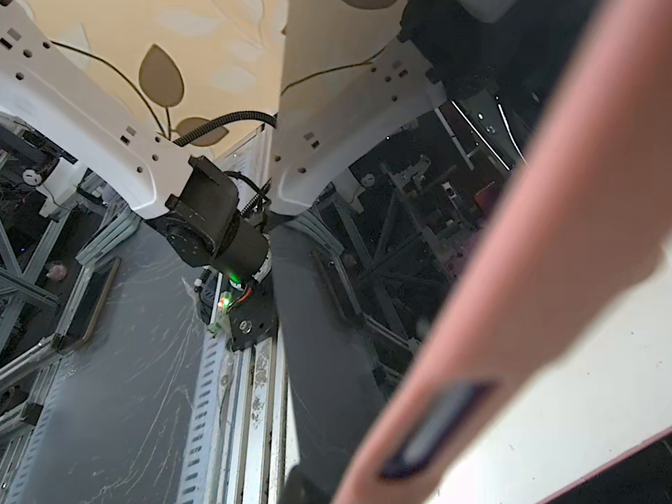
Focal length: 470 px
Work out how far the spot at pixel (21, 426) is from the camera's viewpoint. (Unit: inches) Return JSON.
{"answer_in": 29.3}
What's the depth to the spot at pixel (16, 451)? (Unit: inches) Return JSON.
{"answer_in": 28.8}
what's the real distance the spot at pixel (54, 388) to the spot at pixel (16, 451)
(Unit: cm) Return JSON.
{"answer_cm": 9.5}
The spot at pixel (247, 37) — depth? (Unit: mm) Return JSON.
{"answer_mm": 678}
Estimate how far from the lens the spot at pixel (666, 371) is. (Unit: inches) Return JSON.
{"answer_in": 10.4}
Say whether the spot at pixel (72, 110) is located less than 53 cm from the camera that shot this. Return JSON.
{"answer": true}
